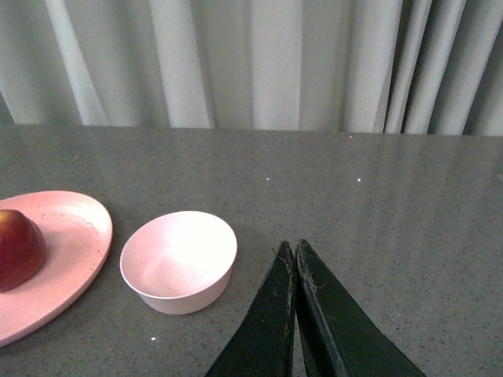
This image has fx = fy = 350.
width across the bowl	12.2 cm.
line length the plate at (73, 221) to the bowl at (175, 261)	17.0 cm.
range to the bowl	40.8 cm.
